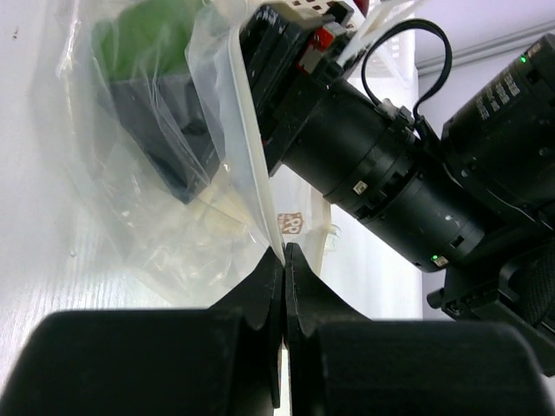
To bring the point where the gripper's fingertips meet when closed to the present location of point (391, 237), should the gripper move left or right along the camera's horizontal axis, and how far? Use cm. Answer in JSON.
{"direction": "right", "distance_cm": 5.7}

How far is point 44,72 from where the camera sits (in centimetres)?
17.9

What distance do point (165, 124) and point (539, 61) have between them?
0.562 ft

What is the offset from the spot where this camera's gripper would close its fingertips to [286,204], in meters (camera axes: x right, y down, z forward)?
(0.004, -0.023, 0.198)

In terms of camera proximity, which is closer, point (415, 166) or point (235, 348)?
point (235, 348)

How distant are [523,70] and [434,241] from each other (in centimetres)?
8.2

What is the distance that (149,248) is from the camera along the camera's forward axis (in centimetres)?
22.4

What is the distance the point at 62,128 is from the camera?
7.26 inches

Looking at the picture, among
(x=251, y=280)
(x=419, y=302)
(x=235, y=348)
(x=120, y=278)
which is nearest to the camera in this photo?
(x=235, y=348)

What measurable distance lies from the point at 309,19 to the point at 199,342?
147 mm

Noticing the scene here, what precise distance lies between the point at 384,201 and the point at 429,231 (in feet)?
0.087

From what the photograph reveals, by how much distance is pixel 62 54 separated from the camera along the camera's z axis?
18.7 cm

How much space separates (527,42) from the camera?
28.51 inches

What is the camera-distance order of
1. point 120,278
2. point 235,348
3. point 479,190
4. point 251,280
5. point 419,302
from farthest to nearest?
point 419,302 → point 120,278 → point 479,190 → point 251,280 → point 235,348

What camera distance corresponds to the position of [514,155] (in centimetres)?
13.3

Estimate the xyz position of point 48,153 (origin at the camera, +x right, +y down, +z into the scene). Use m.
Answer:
(-0.124, -0.029, 0.178)

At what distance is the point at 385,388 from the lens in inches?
1.16

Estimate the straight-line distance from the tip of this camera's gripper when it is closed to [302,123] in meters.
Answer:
0.060

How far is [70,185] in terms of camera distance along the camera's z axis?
7.32 inches

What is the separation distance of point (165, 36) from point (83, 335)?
0.740ft

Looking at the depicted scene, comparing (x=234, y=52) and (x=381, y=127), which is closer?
(x=234, y=52)

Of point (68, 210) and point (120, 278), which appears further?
point (120, 278)

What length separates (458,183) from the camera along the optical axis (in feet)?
0.504

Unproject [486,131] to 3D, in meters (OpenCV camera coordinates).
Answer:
(0.084, -0.032, 0.137)

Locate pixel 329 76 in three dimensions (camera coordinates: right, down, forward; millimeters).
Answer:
(21, -57, 147)

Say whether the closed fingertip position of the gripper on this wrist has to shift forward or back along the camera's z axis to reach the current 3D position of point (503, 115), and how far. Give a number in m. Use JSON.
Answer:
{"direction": "back", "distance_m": 0.019}

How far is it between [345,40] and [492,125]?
0.073 metres
